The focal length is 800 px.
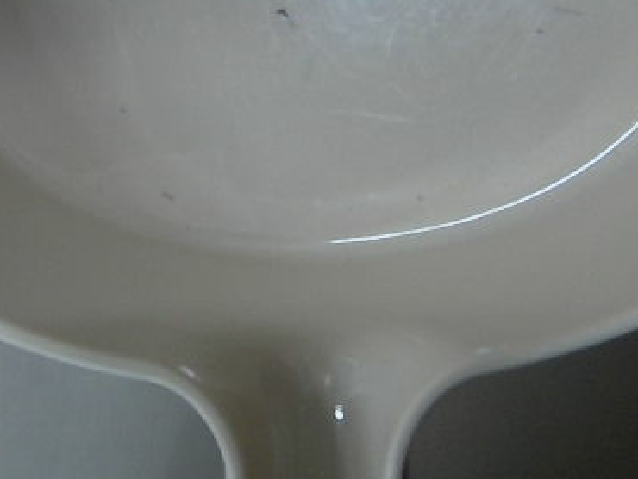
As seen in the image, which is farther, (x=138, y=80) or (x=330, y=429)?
(x=138, y=80)

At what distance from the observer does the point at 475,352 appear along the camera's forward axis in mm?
150

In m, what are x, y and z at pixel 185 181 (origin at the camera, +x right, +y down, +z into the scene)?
(-0.031, -0.013, 0.185)

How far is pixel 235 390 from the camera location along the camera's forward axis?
15.4 cm

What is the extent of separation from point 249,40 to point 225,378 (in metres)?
0.076

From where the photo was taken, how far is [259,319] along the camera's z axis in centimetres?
16.9

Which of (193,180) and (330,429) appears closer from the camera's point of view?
(330,429)

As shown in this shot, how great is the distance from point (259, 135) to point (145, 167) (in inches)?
1.09

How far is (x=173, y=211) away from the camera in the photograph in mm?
184

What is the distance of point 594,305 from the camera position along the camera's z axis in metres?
0.154

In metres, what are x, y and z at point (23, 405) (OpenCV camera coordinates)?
(-0.190, 0.107, 0.513)

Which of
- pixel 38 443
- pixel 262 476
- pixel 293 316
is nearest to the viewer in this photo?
pixel 262 476

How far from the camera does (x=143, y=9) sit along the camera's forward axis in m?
0.181

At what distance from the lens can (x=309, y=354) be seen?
0.529ft

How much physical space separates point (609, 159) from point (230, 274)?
0.086 m

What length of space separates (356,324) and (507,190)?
1.85 inches

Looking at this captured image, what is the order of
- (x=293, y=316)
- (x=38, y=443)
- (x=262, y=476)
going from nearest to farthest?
(x=262, y=476) → (x=293, y=316) → (x=38, y=443)

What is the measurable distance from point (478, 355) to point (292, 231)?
54 millimetres

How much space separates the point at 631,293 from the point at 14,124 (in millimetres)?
138

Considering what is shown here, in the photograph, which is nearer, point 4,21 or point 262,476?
point 262,476

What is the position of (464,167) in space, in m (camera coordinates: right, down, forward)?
(0.032, -0.016, 0.182)

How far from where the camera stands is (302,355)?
0.161 m

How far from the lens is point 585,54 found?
0.180 meters
